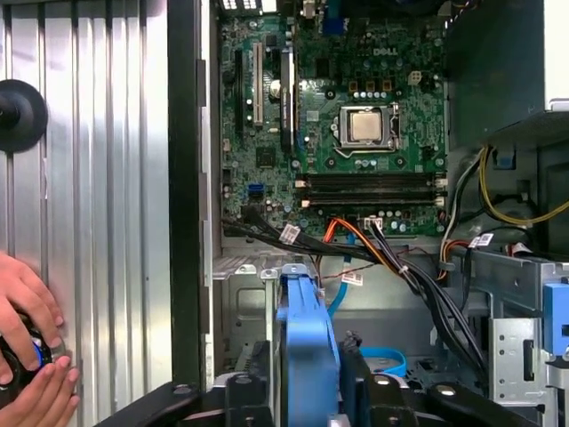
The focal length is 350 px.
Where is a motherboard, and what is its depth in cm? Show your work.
Location: (332, 104)
Edge pixels: (221, 125), (444, 125)
Span in the image = 444 - 221 = 223 px
True span ~ 24.3 cm
Distance from the camera = focal length * true span / span in the image = 350 * 24.3 / 223 = 38.1 cm
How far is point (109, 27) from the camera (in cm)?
40.7
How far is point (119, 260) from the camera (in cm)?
40.9
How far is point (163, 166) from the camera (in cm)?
40.7
